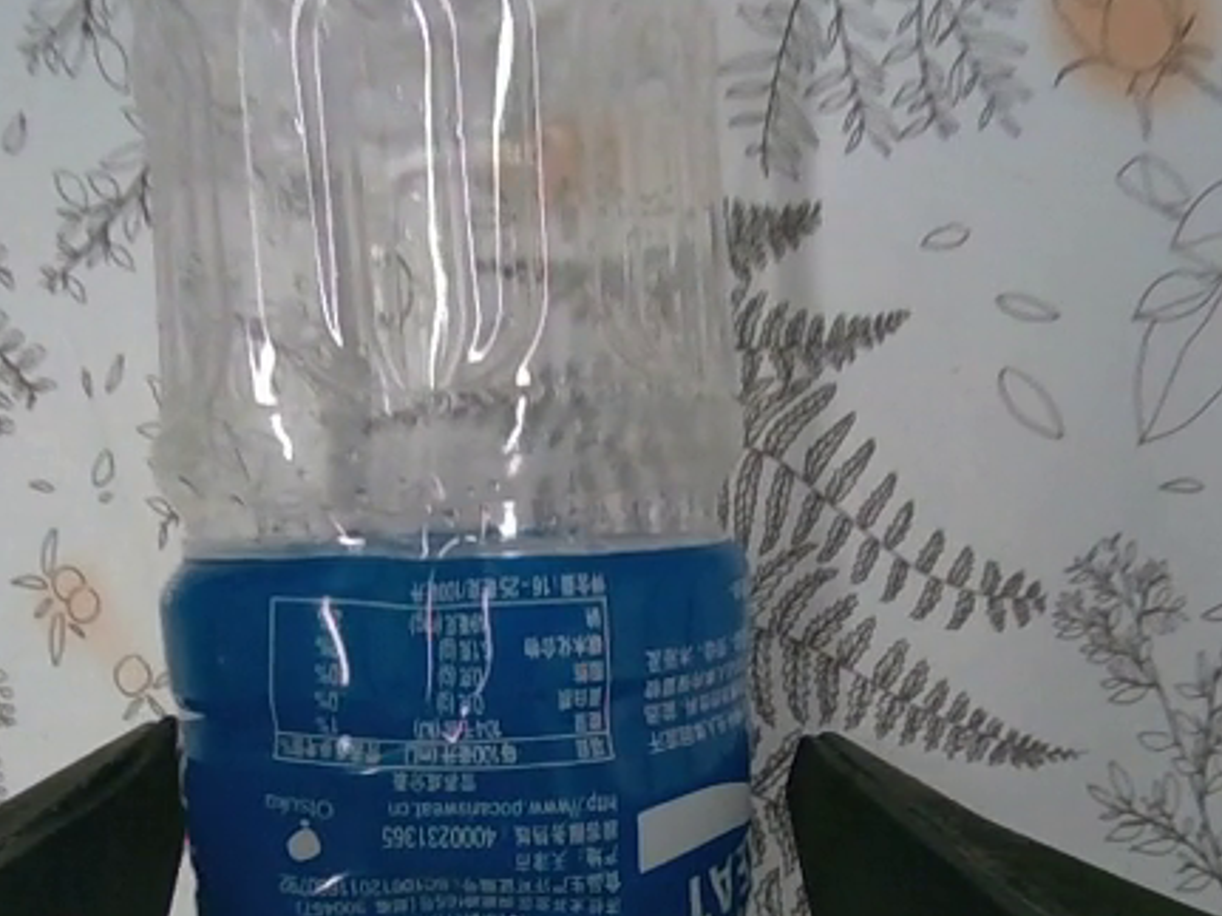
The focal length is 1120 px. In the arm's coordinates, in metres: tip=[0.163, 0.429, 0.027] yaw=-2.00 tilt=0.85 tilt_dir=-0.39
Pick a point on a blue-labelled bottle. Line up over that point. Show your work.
Blue-labelled bottle: at (455, 792)
Where the gripper would land: (488, 757)
Offset right in the picture ≈ -0.001 m
Offset up in the picture ≈ 0.004 m
Picture right, in the arm's axes = (cos(yaw), sin(yaw)) = (cos(-2.00), sin(-2.00)) = (-0.416, -0.909)
Picture up, in the arm's axes = (-sin(yaw), cos(yaw)) = (0.909, -0.416)
Move = offset right * picture right + offset up * picture up = -0.001 * (-0.416, -0.909) + 0.004 * (0.909, -0.416) = (0.004, -0.001) m
New position = tip + move = (0.163, 0.429) + (0.004, -0.001) = (0.167, 0.428) m
Length of the move = sqrt(0.004^2 + (-0.001)^2) = 0.004 m
Lined up already (within 0.02 m)? 0.004 < 0.02, so yes
